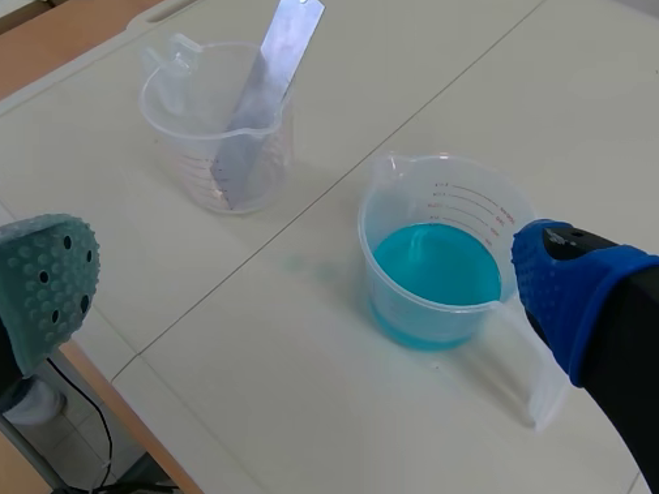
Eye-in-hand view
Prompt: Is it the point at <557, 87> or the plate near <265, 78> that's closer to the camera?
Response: the plate near <265, 78>

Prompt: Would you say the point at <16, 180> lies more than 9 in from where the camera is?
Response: yes

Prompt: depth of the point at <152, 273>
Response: 344 mm

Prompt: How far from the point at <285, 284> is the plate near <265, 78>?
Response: 132 mm

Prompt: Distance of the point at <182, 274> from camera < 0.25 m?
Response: no

